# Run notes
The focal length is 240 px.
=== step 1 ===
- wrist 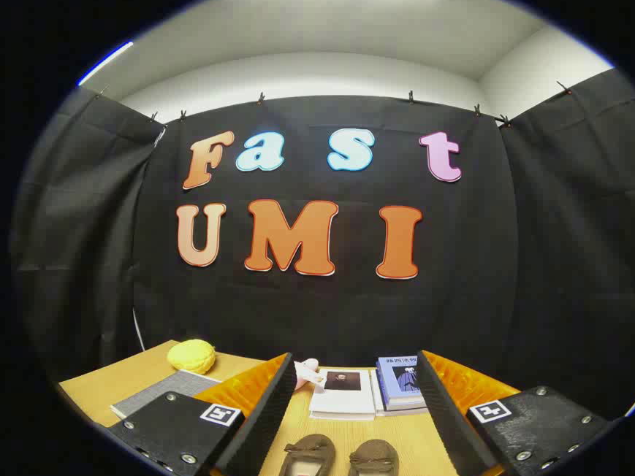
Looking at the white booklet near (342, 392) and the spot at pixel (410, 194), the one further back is the spot at pixel (410, 194).
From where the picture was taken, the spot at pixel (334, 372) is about 62.1 cm away.
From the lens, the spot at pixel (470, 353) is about 69.4 cm away.
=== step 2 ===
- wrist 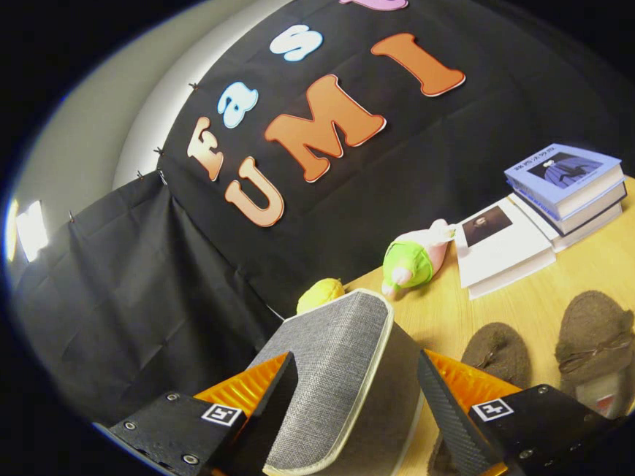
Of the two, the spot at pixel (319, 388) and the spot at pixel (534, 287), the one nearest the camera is the spot at pixel (319, 388).
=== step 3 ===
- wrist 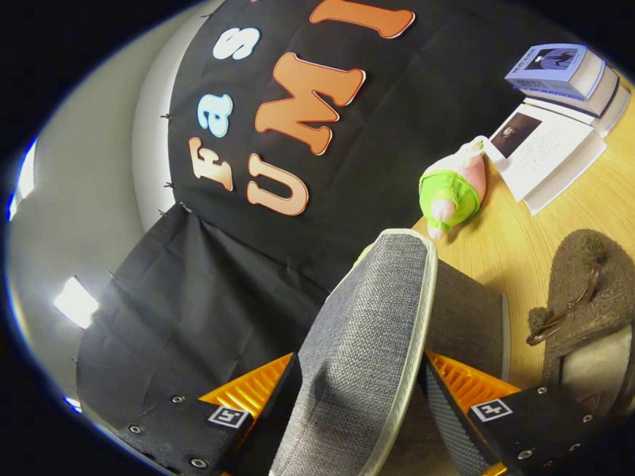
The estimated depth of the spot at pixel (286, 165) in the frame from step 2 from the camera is 84.3 cm.
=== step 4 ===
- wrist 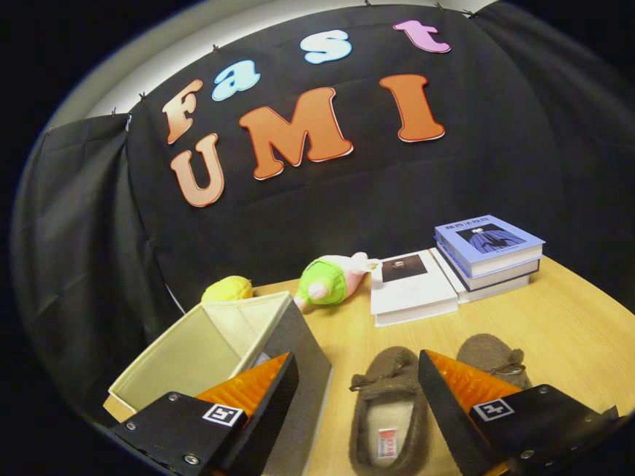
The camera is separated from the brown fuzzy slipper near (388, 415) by 19.4 cm.
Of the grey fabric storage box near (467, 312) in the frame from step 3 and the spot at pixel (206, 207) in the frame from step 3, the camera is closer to the grey fabric storage box near (467, 312) in the frame from step 3.
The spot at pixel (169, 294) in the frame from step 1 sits 96.4 cm from the camera.
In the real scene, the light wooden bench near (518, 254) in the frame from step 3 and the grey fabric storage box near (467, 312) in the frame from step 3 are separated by 14.7 cm, point to point.
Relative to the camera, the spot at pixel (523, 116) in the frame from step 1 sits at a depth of 72.0 cm.
